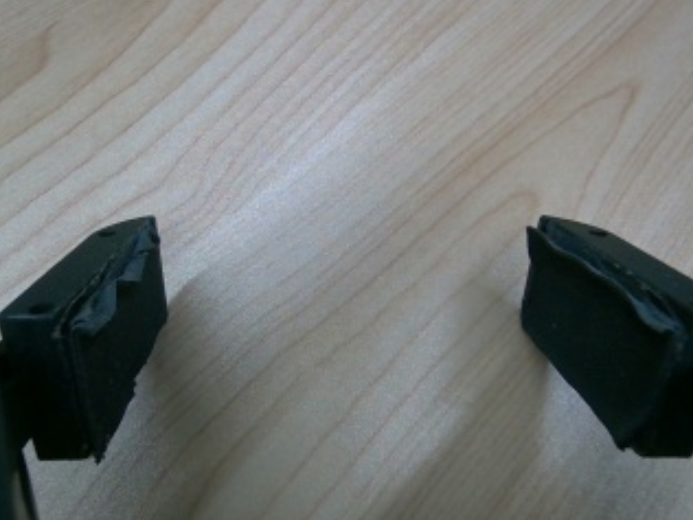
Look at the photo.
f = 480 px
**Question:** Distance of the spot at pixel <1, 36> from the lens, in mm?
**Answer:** roughly 129 millimeters

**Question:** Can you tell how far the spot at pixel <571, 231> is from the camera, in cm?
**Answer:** roughly 8.3 centimeters

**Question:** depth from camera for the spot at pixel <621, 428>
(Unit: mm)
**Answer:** roughly 73 millimeters

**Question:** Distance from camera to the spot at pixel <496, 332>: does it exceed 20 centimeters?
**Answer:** no

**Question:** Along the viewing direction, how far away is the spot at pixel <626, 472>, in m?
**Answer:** roughly 0.093 meters

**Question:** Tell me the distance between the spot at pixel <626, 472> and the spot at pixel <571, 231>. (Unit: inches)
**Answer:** roughly 1.9 inches

